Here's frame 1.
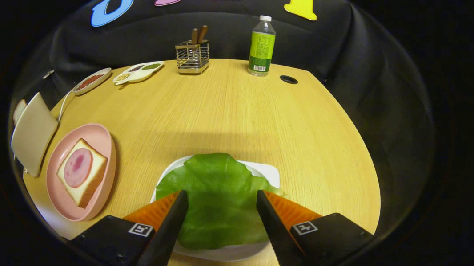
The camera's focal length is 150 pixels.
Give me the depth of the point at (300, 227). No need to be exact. Approximately 0.07 m.
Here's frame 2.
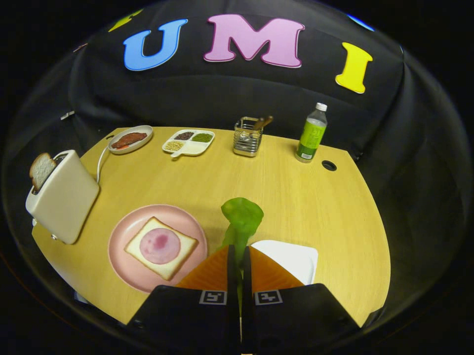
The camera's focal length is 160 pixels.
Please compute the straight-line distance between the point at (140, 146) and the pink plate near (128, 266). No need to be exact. It comes to 0.49 m.
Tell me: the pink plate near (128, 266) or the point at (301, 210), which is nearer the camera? I'd say the pink plate near (128, 266).
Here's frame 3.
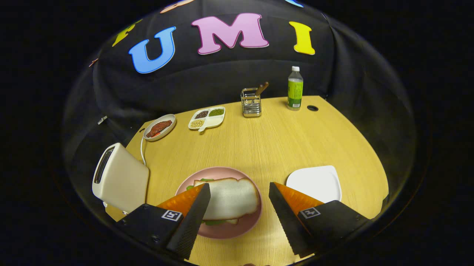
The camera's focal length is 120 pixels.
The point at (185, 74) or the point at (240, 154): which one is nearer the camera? The point at (240, 154), I think.
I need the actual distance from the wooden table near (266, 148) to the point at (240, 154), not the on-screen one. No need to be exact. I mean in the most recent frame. Roughly 0.08 m.
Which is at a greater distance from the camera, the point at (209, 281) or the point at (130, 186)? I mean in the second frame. Farther: the point at (130, 186)
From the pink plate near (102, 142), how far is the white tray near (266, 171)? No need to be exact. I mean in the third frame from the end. About 0.26 m, straight-line.
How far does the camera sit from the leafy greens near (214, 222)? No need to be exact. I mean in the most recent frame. Around 0.18 m.
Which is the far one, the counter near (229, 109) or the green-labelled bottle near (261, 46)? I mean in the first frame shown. The green-labelled bottle is further away.
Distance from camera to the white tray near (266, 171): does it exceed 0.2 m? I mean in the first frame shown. No.
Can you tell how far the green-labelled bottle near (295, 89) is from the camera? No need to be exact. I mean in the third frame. Around 0.40 m.
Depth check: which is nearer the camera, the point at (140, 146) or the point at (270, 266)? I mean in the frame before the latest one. The point at (270, 266).
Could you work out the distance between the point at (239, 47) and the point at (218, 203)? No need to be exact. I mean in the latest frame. roughly 0.70 m
